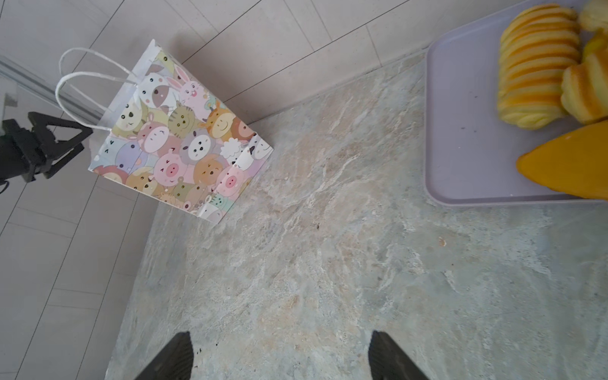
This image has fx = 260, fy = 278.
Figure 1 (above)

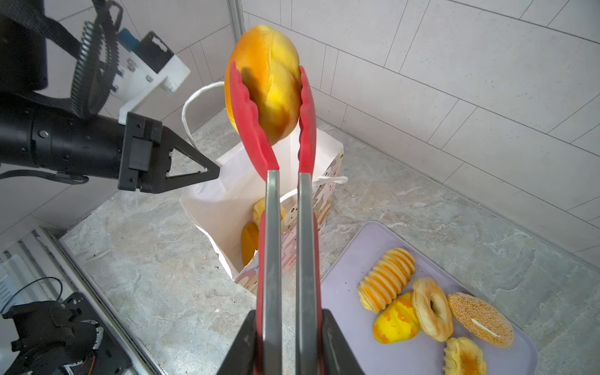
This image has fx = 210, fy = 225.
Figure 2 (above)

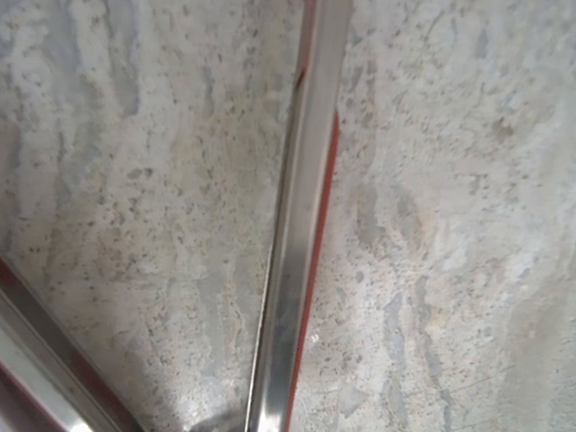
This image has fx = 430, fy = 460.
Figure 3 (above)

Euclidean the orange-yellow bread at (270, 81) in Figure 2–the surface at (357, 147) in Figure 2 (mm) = 569
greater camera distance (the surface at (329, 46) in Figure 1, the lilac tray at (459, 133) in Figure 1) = surface at (329, 46) in Figure 1
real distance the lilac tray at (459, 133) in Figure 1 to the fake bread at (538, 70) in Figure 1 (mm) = 89
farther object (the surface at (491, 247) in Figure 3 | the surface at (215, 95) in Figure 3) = surface at (491, 247) in Figure 3
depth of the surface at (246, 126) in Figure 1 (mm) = 507
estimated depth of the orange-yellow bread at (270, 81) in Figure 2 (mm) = 123
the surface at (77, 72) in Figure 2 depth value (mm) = 144
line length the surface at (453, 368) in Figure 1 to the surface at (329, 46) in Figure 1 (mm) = 487
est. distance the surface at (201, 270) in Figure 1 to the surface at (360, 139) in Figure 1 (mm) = 418
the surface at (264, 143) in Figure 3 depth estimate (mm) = 106
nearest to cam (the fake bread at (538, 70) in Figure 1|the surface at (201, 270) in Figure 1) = fake bread at (538, 70) in Figure 1
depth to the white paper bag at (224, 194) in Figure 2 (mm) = 316
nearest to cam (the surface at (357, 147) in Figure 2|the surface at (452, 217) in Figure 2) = surface at (452, 217) in Figure 2
